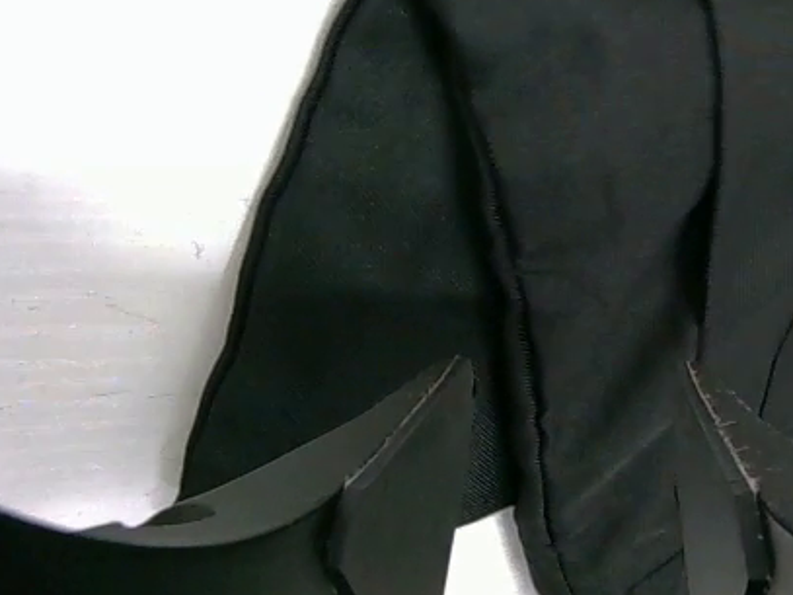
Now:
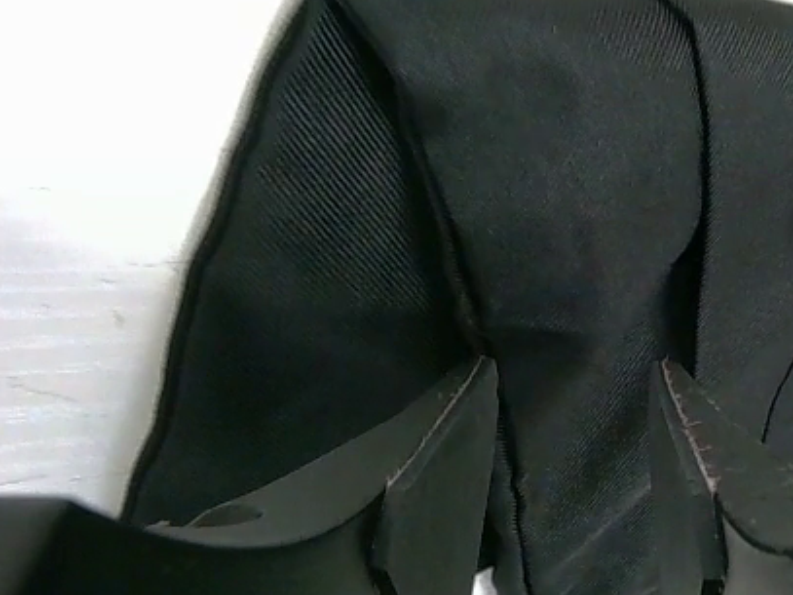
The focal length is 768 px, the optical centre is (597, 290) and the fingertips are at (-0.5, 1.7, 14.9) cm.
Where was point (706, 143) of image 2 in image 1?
[718, 102]
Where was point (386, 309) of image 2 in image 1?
[432, 248]
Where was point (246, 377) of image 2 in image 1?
[306, 308]
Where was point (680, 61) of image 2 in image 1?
[697, 27]
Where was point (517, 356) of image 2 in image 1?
[545, 296]
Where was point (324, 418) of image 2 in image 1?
[372, 350]
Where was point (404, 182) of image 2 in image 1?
[451, 130]
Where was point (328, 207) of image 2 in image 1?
[384, 152]
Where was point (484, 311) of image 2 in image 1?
[518, 251]
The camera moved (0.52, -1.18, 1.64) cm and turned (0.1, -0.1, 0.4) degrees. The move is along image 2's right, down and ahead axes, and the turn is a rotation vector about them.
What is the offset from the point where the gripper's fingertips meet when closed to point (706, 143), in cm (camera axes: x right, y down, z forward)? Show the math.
In image 1: (718, 102)
Lens distortion: small
Corrected for the turn = (718, 102) rotated by (-0.1, 0.1, -0.4) degrees = (718, 103)
Shift in y = 103 − 143 = -40 px
Pixels from centre = 103 − 290 = -187 px
Depth = (focal length × move down − pixels from centre × move ahead) / shift = (768 × (-1.18) − (-187) × 1.64) / (-40) = (-906.24 − (-306.68)) / (-40) = -599.56 / (-40) = 15.0 cm
Right of the camera = (x − centre x) × depth / focal length = (706 − 597) × 15.0 / 768 = 2.1 cm
Down from the camera = (y − centre y) × depth / focal length = (143 − 290) × 15.0 / 768 = -2.9 cm
From the fingertips = (right, down, depth) − fingertips = (2.1, -2.9, 15.0) − (-0.5, 1.7, 14.9) = (2.6, -4.6, 0.1) cm
Between the fingers? no
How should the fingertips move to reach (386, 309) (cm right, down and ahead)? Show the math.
In image 1: (432, 248)
Lens distortion: small
Corrected for the turn = (432, 248) rotated by (-0.1, 0.1, -0.4) degrees = (433, 251)
Shift in y = 251 − 309 = -58 px
Pixels from centre = 251 − 290 = -39 px
Depth = (focal length × move down − pixels from centre × move ahead) / shift = (768 × (-1.18) − (-39) × 1.64) / (-58) = (-906.24 − (-63.96)) / (-58) = -842.28 / (-58) = 14.5 cm
Right of the camera = (x − centre x) × depth / focal length = (386 − 597) × 14.5 / 768 = -4.0 cm
Down from the camera = (y − centre y) × depth / focal length = (309 − 290) × 14.5 / 768 = 0.4 cm
From the fingertips = (right, down, depth) − fingertips = (-4.0, 0.4, 14.5) − (-0.5, 1.7, 14.9) = (-3.5, -1.3, -0.4) cm
Between the fingers? maybe
